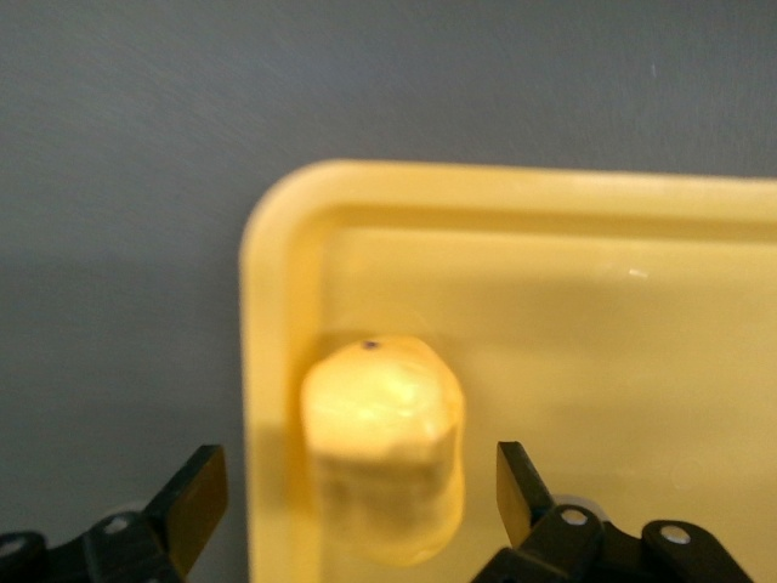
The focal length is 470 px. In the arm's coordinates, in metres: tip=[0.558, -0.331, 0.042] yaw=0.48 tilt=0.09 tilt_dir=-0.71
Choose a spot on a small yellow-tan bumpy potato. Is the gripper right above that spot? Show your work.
Small yellow-tan bumpy potato: at (384, 443)
Going straight down, the gripper lands at: (362, 474)
Error right in the picture: about 0.008 m
Error up in the picture: about 0.013 m
Picture right, in the arm's axes = (cos(yaw), sin(yaw)) = (cos(0.48), sin(0.48)) = (0.887, 0.462)
Picture up, in the arm's axes = (-sin(yaw), cos(yaw)) = (-0.462, 0.887)
Move = error right * picture right + error up * picture up = 0.008 * (0.887, 0.462) + 0.013 * (-0.462, 0.887) = (0.001, 0.015) m
New position = tip + move = (0.558, -0.331) + (0.001, 0.015) = (0.559, -0.316) m
Distance to move = sqrt(0.001^2 + 0.015^2) = 0.015 m
Lined up (within 0.02 m)? 0.015 < 0.02, so yes
